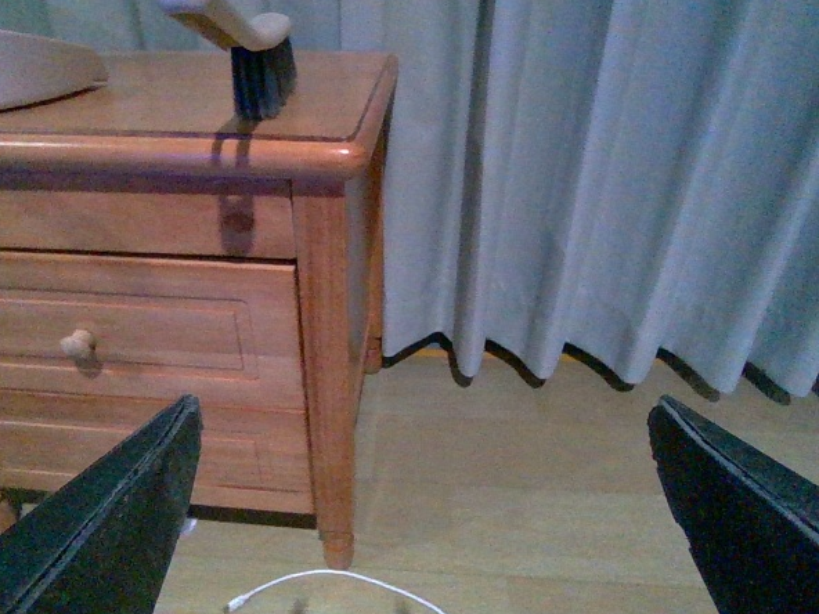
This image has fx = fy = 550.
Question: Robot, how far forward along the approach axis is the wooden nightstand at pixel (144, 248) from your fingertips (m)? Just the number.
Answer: 0.305

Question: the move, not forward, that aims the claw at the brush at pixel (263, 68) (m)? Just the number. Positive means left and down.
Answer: (0.093, -0.010)

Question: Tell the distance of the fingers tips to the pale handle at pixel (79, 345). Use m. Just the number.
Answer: 0.441

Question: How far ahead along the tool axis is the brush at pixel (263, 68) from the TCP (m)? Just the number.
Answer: 0.357

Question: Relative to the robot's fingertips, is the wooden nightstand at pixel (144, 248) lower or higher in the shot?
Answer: higher

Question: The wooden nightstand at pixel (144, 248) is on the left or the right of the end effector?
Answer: left

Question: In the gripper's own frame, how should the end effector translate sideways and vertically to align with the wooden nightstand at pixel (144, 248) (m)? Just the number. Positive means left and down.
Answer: (0.187, 0.112)

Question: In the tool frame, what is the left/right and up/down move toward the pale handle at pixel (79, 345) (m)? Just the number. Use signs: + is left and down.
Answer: (0.258, 0.198)

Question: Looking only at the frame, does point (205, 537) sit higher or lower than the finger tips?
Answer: lower

